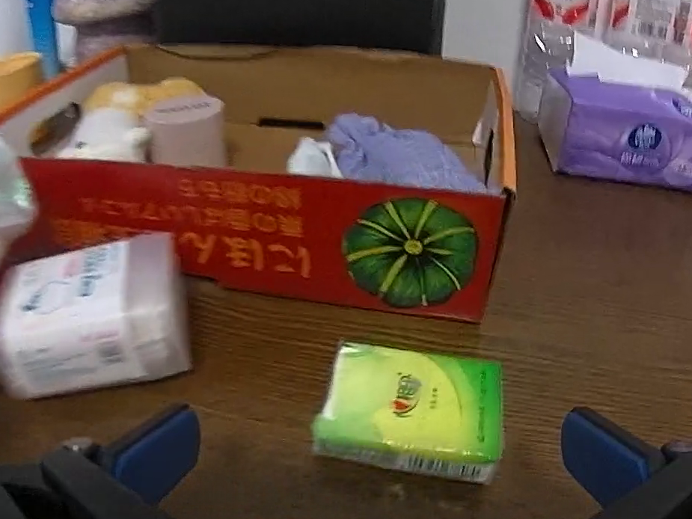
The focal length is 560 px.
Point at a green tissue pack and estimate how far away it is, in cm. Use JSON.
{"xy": [412, 413], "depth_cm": 19.4}
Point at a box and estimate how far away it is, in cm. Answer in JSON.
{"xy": [262, 226], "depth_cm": 24.6}
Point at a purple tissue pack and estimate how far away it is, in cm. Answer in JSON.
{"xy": [629, 136], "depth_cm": 38.6}
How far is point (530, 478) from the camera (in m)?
0.197
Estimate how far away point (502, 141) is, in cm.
27.6
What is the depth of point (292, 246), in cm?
25.1
